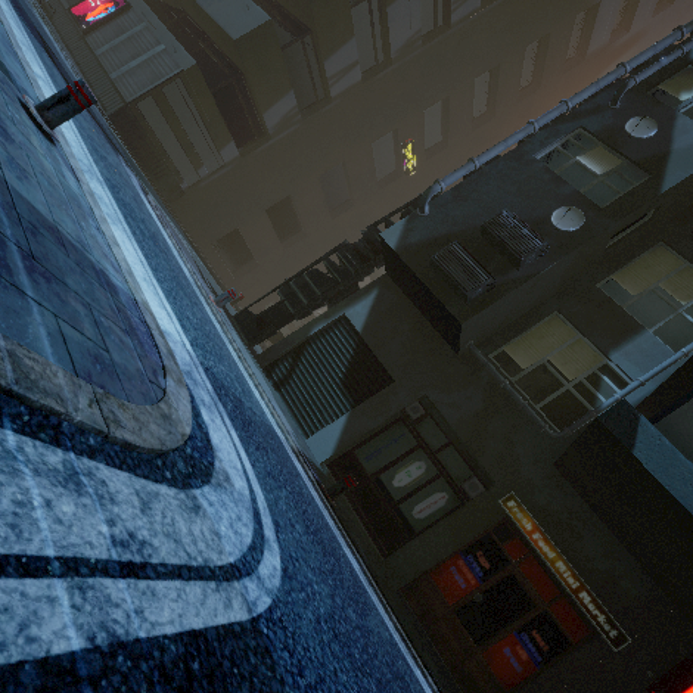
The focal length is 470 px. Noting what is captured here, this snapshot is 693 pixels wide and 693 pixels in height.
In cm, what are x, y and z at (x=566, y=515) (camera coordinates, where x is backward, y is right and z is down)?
(-905, 423, 327)

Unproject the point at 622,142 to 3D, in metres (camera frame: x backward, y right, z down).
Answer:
(-10.97, 6.10, -4.47)

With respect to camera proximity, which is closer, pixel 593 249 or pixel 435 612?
pixel 435 612

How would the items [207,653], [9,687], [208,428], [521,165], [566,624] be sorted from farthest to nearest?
1. [521,165]
2. [566,624]
3. [208,428]
4. [207,653]
5. [9,687]

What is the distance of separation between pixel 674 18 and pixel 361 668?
38.0 metres

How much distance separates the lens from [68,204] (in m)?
3.81

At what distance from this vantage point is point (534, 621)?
8476 millimetres

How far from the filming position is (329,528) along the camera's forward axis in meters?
6.26

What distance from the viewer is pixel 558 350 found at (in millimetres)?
10669

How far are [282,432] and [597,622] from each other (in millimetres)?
6431

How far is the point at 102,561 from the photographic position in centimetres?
140

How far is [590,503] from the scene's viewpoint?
890cm

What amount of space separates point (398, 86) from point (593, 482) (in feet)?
63.5

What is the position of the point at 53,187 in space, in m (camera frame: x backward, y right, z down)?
(-3.69, -2.29, -1.23)

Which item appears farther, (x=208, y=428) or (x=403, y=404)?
(x=403, y=404)

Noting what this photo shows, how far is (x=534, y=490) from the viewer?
935cm

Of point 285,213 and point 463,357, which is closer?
point 463,357

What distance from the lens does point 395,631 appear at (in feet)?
20.2

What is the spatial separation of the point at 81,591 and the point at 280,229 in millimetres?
24624

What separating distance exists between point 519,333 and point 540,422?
2291 mm

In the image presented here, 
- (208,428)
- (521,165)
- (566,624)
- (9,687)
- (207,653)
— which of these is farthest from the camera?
(521,165)

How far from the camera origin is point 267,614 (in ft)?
7.78

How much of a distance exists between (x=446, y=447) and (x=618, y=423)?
4066mm
